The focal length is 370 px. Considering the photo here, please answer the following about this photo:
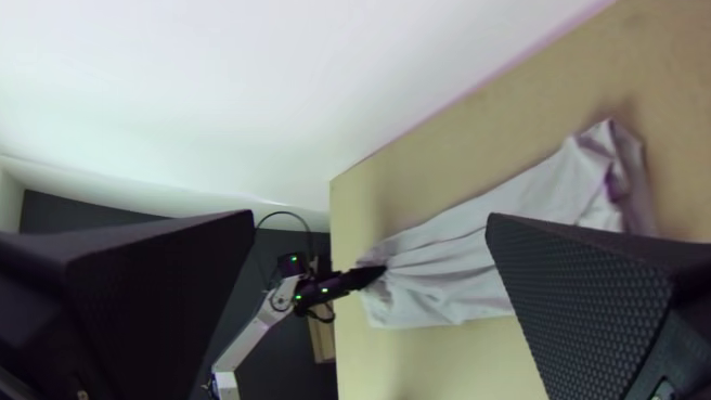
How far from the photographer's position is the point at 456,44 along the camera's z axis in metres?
0.497

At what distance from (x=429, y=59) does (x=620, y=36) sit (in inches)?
11.43

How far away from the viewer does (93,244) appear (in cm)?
5.3

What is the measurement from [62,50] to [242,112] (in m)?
0.372

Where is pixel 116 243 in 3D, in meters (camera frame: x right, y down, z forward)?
(-0.042, 0.010, 0.056)

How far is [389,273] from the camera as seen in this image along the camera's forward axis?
0.784 meters

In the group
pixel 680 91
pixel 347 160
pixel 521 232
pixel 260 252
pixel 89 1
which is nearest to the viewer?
pixel 521 232

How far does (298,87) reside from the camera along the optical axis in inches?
23.75

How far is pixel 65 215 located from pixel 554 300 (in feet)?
6.583

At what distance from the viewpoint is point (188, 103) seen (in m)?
0.640

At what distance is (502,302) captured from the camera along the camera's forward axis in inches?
20.39

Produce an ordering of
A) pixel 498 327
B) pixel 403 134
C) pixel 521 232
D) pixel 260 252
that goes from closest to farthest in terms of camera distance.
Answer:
1. pixel 521 232
2. pixel 498 327
3. pixel 403 134
4. pixel 260 252

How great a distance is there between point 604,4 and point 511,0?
142mm

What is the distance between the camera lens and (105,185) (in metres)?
1.199

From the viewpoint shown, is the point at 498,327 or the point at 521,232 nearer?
the point at 521,232

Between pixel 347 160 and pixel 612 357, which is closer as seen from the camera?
pixel 612 357

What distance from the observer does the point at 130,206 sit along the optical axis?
1.531m

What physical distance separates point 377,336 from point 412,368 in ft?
0.451

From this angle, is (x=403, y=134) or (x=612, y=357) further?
(x=403, y=134)

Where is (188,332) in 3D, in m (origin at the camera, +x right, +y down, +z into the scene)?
(-0.038, 0.032, 0.076)

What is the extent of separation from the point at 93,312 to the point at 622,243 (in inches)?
3.62

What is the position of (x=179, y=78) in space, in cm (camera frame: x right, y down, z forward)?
(-30.3, -19.4, 55.9)

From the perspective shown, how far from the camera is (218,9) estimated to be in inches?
15.98
